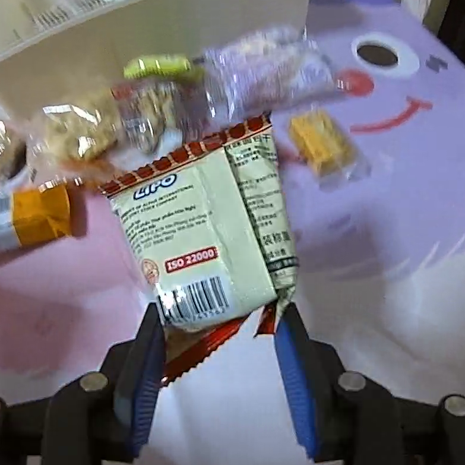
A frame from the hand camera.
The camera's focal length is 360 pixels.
Excluding the object nearer the left edge of the view, which one remains, the barcode or the purple pack?
Options: the purple pack | the barcode
-> the purple pack
Does the purple pack miss out on being the less distant of it and the barcode from the lens?
Options: no | yes
-> yes
If someone said the yellow packet @ (318, 133) is to the right of the barcode in this photo, would they be right?
Options: yes | no
-> yes
Reading the picture upward from its lower edge, which comes last, the yellow packet @ (318, 133) or the barcode?
Options: the yellow packet | the barcode
-> the yellow packet
Which direction, left or right, would a camera pan that heads toward the yellow packet @ (318, 133)?
Options: left | right
-> right
In a depth visualization where nearer surfaces are drawn brighter, which would appear brighter, the barcode or the yellow packet @ (318, 133)?
Options: the yellow packet | the barcode
-> the barcode
